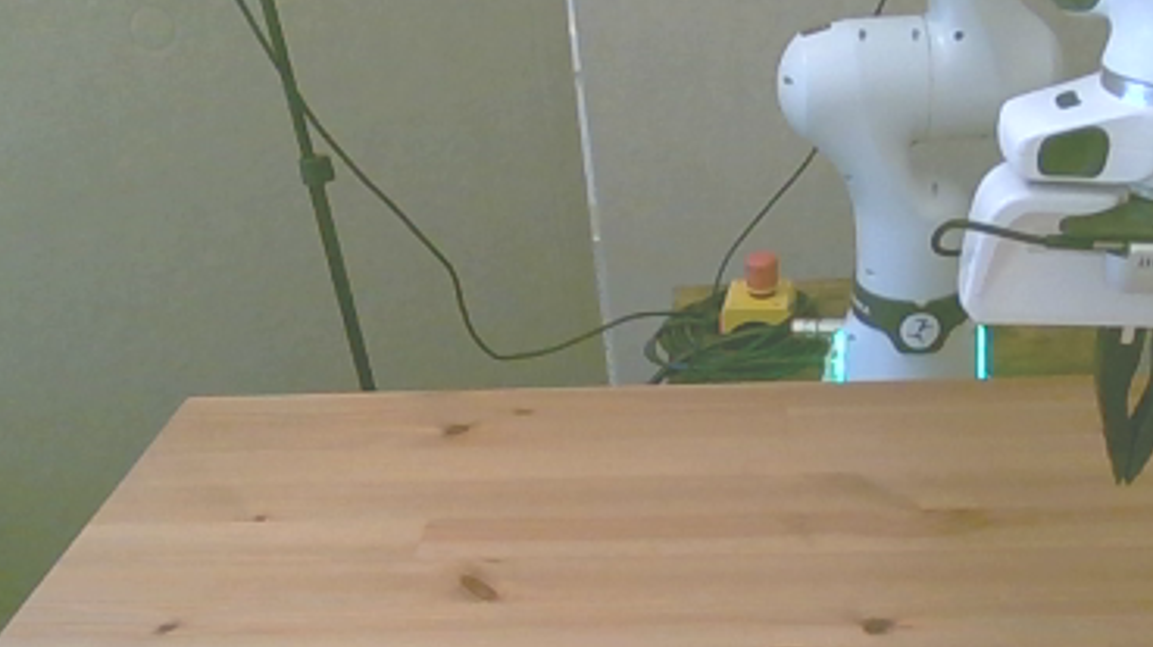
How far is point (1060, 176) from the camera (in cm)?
56.8
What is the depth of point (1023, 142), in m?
0.564
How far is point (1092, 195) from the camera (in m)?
0.576
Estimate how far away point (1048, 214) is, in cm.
59.2
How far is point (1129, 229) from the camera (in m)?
0.597
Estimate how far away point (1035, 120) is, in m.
0.578
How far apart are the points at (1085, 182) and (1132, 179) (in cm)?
2.0
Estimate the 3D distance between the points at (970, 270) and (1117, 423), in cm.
12.4
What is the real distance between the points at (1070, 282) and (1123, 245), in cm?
3.0
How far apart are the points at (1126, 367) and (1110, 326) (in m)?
0.025
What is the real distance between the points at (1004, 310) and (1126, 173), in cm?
9.1
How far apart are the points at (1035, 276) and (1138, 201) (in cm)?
5.8
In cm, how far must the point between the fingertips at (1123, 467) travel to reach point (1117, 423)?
3.7
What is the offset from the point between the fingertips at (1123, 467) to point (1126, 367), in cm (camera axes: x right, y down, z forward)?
-1.2, -5.1, -4.4
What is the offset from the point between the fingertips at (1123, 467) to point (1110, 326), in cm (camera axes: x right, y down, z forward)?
-2.4, -7.1, -5.6
